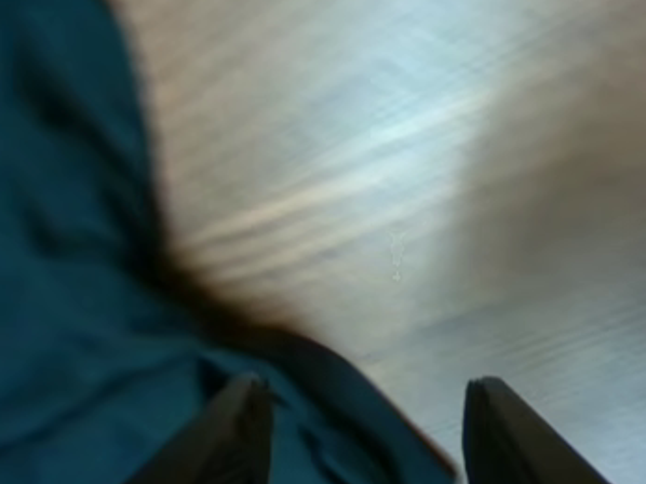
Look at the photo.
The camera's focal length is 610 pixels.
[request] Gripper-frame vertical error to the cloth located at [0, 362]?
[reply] 11.5 cm down
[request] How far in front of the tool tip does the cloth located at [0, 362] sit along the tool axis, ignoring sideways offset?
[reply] 14.2 cm
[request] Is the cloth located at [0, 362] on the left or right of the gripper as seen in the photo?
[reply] left
